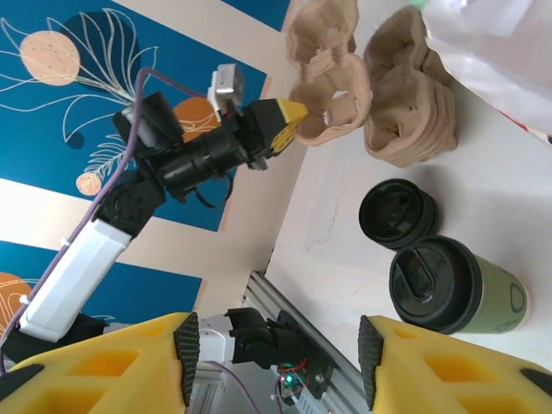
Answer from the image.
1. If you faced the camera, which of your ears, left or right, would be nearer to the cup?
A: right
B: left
B: left
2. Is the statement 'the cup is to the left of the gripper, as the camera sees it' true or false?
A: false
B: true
A: false
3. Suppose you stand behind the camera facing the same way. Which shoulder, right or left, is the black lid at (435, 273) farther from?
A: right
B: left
B: left
